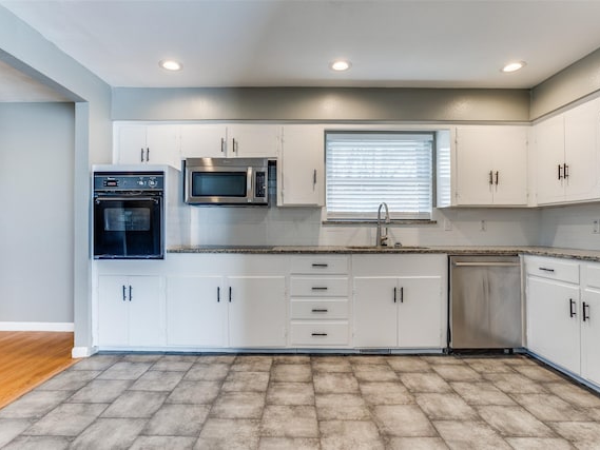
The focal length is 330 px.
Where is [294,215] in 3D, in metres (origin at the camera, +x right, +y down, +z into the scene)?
(-0.05, -0.10, 3.39)

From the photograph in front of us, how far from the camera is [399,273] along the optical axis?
283 cm

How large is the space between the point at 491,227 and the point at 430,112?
4.45 feet

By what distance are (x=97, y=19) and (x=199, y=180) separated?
1.37m

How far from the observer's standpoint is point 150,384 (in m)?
2.30

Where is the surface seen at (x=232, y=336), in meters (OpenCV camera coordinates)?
(-0.58, 0.96, 2.81)

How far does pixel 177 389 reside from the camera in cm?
222

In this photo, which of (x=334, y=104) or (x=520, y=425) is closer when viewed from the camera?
(x=520, y=425)

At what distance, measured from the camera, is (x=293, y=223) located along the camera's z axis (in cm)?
339

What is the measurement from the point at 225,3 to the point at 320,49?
30.9 inches

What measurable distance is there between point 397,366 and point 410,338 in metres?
0.31

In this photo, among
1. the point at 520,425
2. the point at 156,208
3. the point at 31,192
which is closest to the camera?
the point at 520,425

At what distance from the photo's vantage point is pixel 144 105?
3.18m

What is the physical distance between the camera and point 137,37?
2.33 metres

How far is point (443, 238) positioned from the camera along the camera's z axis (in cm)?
341

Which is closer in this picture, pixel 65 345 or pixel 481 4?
pixel 481 4

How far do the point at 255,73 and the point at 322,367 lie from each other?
2551 millimetres

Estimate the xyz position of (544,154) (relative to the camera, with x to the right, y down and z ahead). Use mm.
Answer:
(2266, -653, 3006)

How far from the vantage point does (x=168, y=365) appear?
263 cm

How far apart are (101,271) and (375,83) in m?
3.01

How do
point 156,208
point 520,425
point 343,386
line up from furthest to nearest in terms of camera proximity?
point 156,208 > point 343,386 > point 520,425

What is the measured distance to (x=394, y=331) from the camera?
281cm

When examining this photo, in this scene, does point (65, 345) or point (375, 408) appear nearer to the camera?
point (375, 408)
